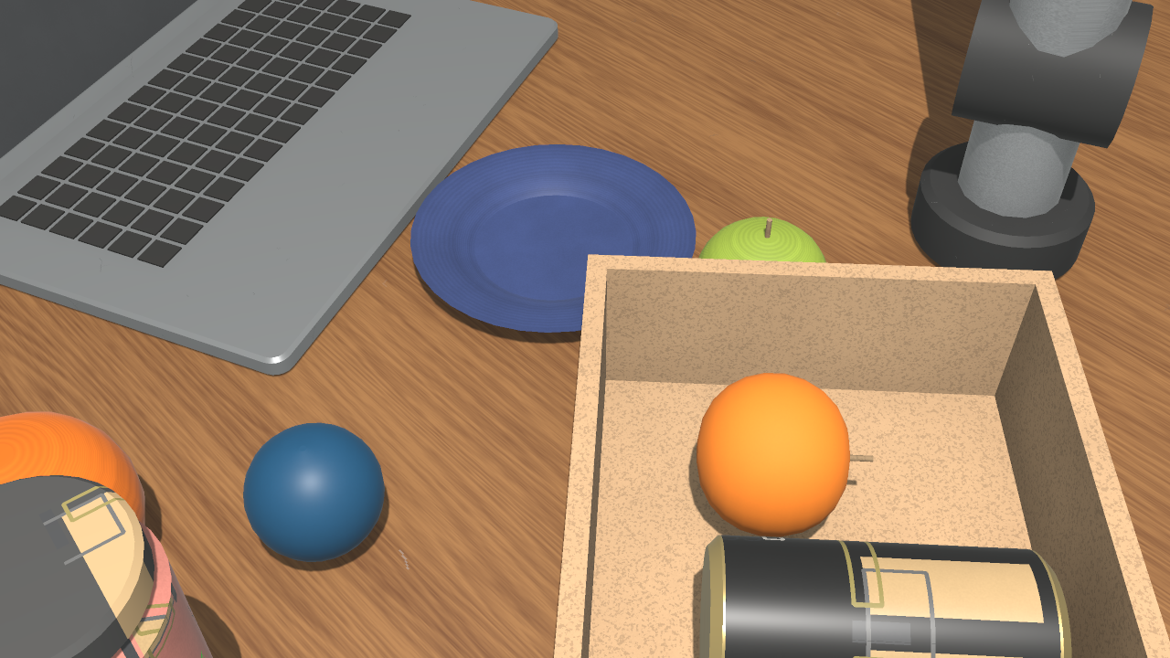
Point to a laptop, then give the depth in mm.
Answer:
[235, 153], 675 mm

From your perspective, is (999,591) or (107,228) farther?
(107,228)

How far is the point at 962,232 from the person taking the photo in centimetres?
59.6

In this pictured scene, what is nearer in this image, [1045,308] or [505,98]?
[1045,308]

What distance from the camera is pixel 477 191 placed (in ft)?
2.14

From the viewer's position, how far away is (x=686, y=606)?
0.48 m

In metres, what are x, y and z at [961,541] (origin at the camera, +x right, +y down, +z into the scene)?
(0.158, 0.090, 0.500)

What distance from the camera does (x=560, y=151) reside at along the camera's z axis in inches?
26.49

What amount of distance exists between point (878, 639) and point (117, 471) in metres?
0.29

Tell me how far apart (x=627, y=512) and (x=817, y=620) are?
0.13 meters

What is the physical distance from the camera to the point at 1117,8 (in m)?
0.52

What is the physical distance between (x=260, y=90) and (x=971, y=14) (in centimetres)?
46.8

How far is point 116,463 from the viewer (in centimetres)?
46.3

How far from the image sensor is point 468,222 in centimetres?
63.9

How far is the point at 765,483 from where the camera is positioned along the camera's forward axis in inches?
18.08

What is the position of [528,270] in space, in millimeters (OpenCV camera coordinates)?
(-29, -30, 617)

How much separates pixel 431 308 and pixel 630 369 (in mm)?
113

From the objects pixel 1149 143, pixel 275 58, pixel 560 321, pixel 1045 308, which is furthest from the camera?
pixel 275 58
